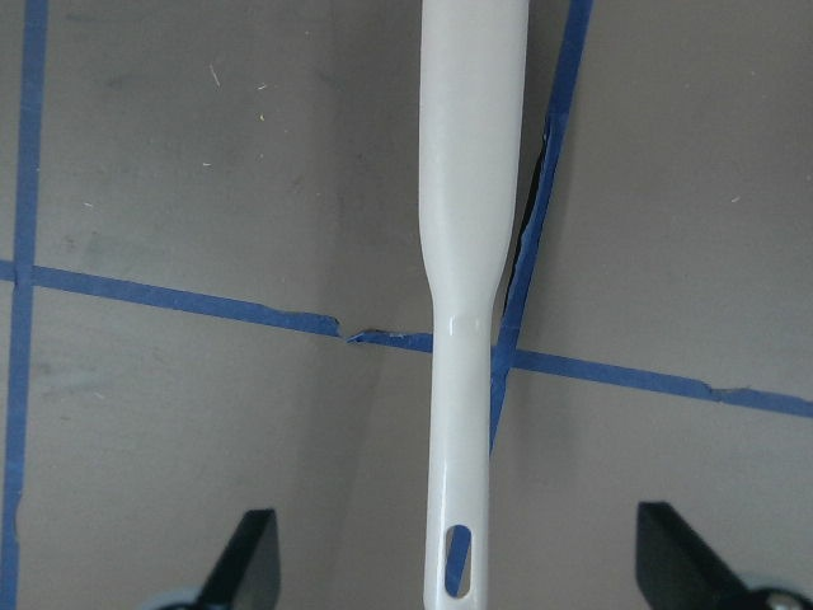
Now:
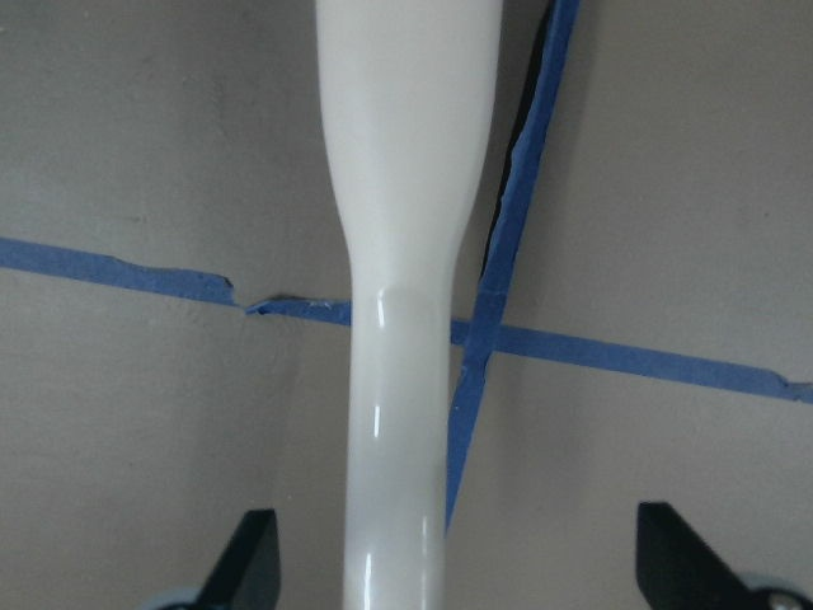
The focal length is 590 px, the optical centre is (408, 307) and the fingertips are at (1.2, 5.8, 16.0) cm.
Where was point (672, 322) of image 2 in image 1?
[630, 346]
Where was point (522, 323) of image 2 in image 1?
[530, 348]
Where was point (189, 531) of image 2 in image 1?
[294, 505]
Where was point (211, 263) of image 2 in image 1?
[326, 308]
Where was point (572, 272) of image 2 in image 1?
[562, 313]
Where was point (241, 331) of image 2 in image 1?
[343, 354]
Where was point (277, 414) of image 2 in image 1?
[363, 415]
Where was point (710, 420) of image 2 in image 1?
[661, 416]
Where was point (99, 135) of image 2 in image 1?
[262, 227]
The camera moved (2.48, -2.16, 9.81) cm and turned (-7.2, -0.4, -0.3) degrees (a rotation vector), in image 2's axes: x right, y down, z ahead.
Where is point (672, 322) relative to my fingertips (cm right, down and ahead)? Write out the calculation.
In image 1: (630, 346)
Lens distortion: small
Corrected for the turn = (630, 346) rotated by (7.2, 0.4, 0.3) degrees = (635, 273)
Parallax in y = 273 - 322 = -49 px
Pixels from centre = 273 - 307 = -34 px
Depth = (focal length * move down - pixels from centre * move ahead) / parallax = (590 * (-2.16) - (-34) * 9.81) / (-49) = (-1274.4 - (-333.54)) / (-49) = -940.86 / (-49) = 19.2 cm
Right of the camera = (x - centre x) * depth / focal length = (672 - 408) * 19.2 / 590 = 8.6 cm
Down from the camera = (y - centre y) * depth / focal length = (322 - 307) * 19.2 / 590 = 0.5 cm
Offset = (right, down, depth) - fingertips = (8.6, 0.5, 19.2) - (1.2, 5.8, 16.0) = (7.4, -5.3, 3.2) cm
Between the fingers? no
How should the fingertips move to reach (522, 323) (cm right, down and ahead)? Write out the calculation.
In image 1: (530, 348)
Lens distortion: small
Corrected for the turn = (530, 348) rotated by (7.2, 0.4, 0.3) degrees = (534, 274)
Parallax in y = 274 - 323 = -49 px
Pixels from centre = 274 - 307 = -33 px
Depth = (focal length * move down - pixels from centre * move ahead) / parallax = (590 * (-2.16) - (-33) * 9.81) / (-49) = (-1274.4 - (-323.73)) / (-49) = -950.67 / (-49) = 19.4 cm
Right of the camera = (x - centre x) * depth / focal length = (522 - 408) * 19.4 / 590 = 3.7 cm
Down from the camera = (y - centre y) * depth / focal length = (323 - 307) * 19.4 / 590 = 0.5 cm
Offset = (right, down, depth) - fingertips = (3.7, 0.5, 19.4) - (1.2, 5.8, 16.0) = (2.5, -5.3, 3.4) cm
Between the fingers? no
